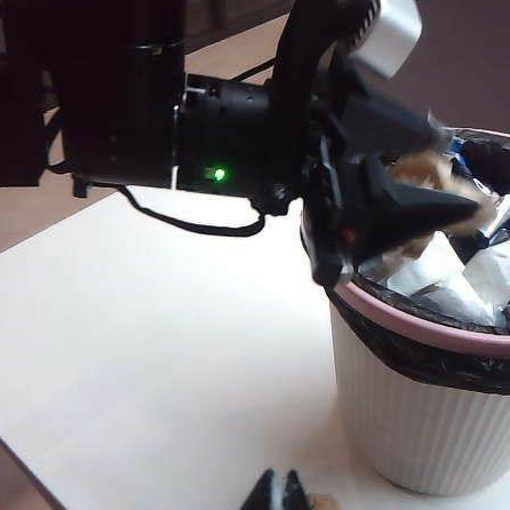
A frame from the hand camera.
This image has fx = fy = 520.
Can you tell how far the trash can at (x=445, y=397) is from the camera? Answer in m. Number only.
0.356
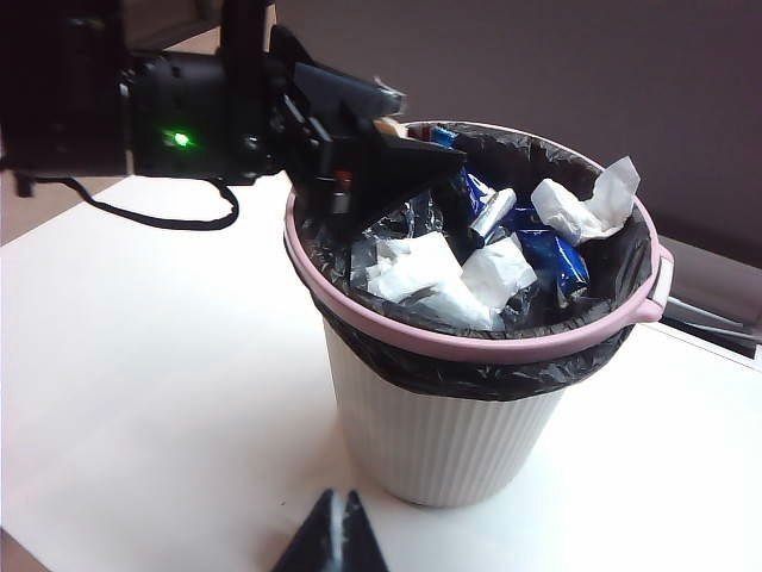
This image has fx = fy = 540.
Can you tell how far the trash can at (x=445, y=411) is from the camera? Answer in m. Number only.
0.355
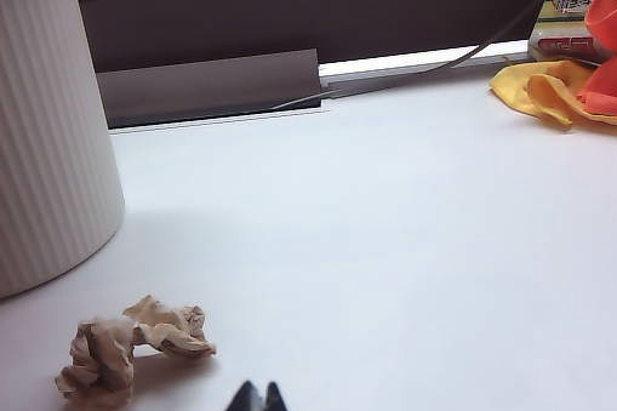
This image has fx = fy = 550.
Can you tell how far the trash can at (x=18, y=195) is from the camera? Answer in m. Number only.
0.389
